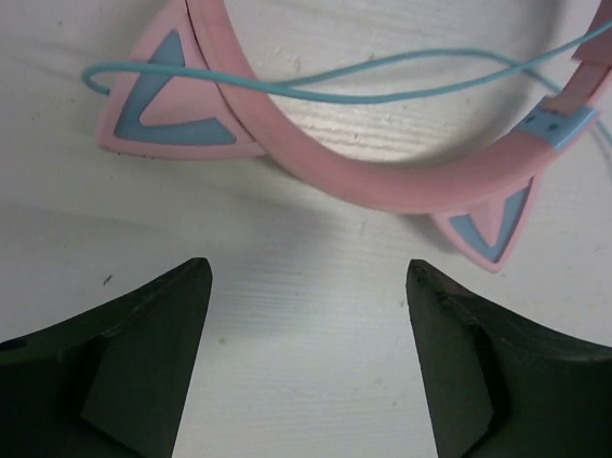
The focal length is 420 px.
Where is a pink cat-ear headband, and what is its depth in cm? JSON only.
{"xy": [167, 112], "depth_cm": 14.6}
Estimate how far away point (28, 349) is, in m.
0.070
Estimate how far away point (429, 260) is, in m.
0.206
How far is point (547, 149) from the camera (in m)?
0.175
